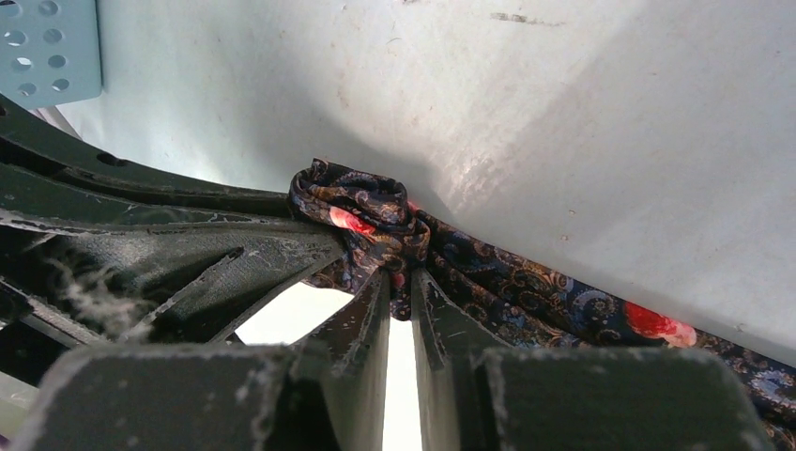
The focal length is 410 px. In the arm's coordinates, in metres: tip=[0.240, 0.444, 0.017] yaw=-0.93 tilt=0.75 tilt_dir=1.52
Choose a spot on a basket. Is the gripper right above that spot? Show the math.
Basket: pixel (51, 72)
Spot straight below the gripper: (399, 274)
Error right in the image ≈ -0.217 m
Error up in the image ≈ 0.066 m
Image right, in the arm's axes = (cos(yaw), sin(yaw)) = (cos(-0.93), sin(-0.93)) = (0.598, -0.802)
Image up, in the arm's axes = (-sin(yaw), cos(yaw)) = (0.802, 0.598)
Move = error right × image right + error up × image up = -0.217 × (0.598, -0.802) + 0.066 × (0.802, 0.598) = (-0.077, 0.214) m
Target = tip + move = (0.240, 0.444) + (-0.077, 0.214) = (0.163, 0.658) m
Distance to move = √((-0.077)² + 0.214²) = 0.227 m
Lined up (within 0.02 m)? 0.227 ≥ 0.02, so no
